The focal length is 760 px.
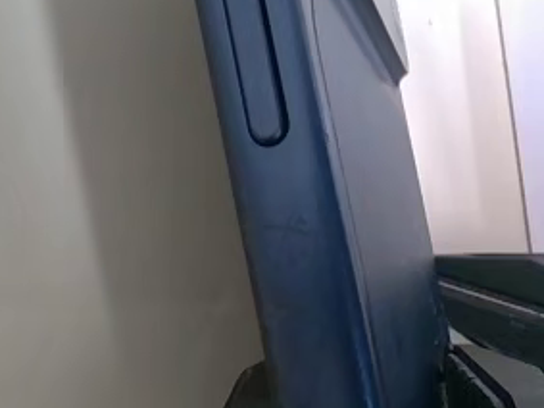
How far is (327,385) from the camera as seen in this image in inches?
2.41

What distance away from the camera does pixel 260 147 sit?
0.065m

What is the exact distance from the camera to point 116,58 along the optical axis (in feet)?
0.325

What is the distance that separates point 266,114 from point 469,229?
10.6 cm

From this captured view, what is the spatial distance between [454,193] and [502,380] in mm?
87

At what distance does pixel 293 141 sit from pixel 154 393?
4.0 cm

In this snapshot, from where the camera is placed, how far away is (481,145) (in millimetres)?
178

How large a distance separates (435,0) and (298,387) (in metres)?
0.134

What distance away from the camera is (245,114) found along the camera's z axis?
0.216 ft

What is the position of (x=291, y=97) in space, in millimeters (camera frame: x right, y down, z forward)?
(2, -9, 65)

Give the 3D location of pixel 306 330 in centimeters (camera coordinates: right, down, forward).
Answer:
(0.3, 1.1, 6.2)

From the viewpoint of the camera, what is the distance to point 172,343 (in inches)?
3.65

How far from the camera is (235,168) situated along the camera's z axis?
6.6 centimetres

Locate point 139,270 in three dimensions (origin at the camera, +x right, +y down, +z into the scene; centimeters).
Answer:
(-1.6, 0.8, 9.2)

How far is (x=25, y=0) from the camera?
0.093 meters

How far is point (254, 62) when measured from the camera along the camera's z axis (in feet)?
0.217
